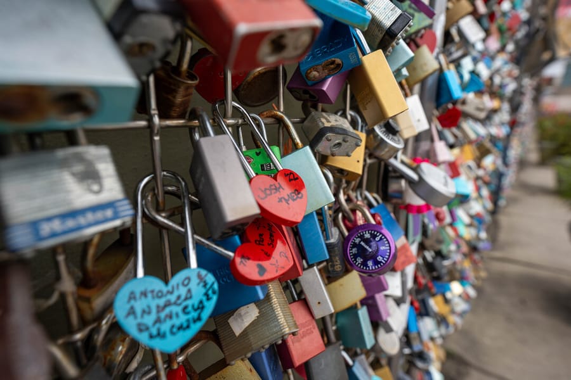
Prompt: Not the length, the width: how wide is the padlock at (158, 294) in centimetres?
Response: It's about 3.6 cm across.

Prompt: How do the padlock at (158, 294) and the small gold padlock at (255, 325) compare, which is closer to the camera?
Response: I'd say the padlock.

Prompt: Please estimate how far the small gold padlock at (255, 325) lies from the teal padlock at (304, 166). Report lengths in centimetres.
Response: My estimate is 8.2 cm.

